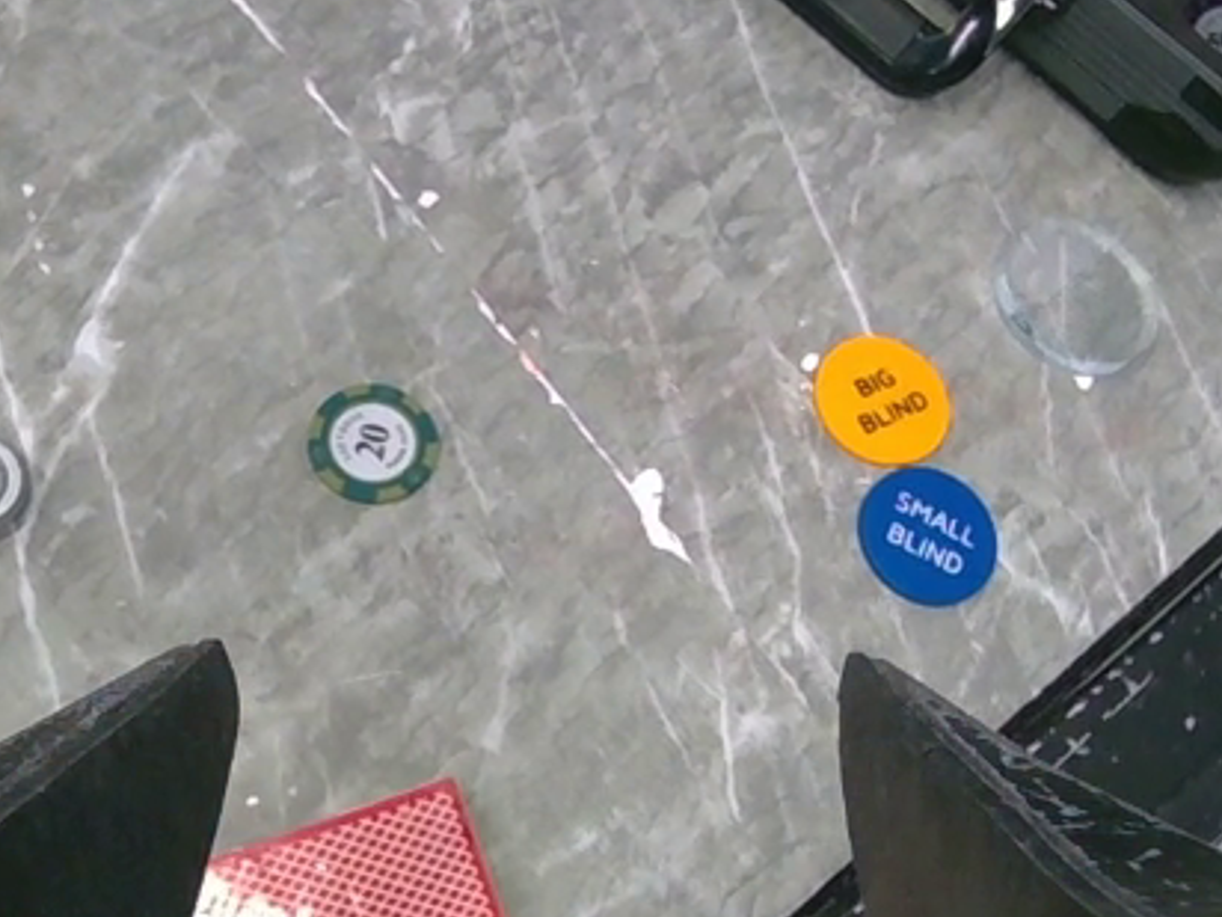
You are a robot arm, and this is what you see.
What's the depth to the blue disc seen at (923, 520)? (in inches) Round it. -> 17 in
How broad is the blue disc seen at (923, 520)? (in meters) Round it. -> 0.05 m
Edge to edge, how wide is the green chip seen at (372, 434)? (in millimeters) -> 40 mm
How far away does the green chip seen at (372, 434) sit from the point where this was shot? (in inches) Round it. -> 16 in
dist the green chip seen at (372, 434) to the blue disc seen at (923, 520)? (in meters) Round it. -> 0.18 m
